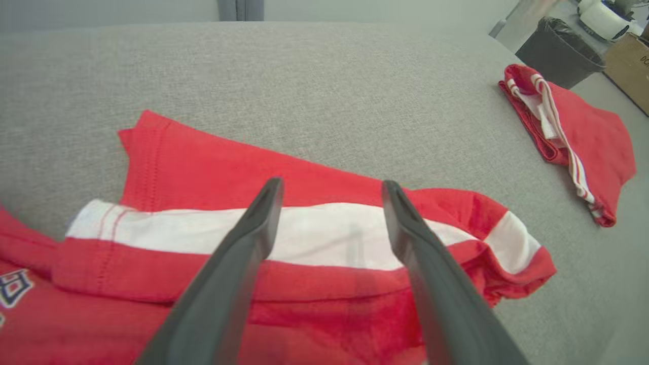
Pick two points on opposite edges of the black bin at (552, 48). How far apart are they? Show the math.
Physical size ≈ 26.4 cm
Edges: (533, 33), (587, 75)
Apparent size = √((587 − 533)² + (75 − 33)²) = 68 px
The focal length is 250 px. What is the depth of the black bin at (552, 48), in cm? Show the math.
Distance = focal length × physical size / apparent size = 250 × 26.4 / 68 = 97.1 cm
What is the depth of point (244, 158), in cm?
16.1
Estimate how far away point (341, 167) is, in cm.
20.1
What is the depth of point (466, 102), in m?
0.304
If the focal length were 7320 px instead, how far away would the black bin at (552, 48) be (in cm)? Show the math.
Distance = focal length × physical size / apparent size = 7320 × 26.4 / 68 = 2841.9 cm
